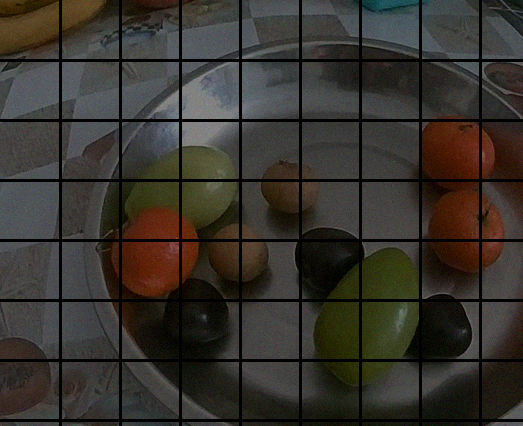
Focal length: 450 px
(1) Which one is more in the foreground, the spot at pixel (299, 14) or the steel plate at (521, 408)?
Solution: The steel plate at (521, 408).
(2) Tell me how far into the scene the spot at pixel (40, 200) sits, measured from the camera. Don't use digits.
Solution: Twenty-five centimetres.
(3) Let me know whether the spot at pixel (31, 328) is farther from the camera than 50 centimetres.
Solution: No.
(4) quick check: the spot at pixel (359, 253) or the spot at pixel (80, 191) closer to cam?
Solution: The spot at pixel (359, 253).
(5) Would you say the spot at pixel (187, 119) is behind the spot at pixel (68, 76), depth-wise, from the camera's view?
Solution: No.
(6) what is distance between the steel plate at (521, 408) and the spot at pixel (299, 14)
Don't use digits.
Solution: Thirty-two centimetres.
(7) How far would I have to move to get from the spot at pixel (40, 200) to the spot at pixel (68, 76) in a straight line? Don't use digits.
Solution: Thirteen centimetres.
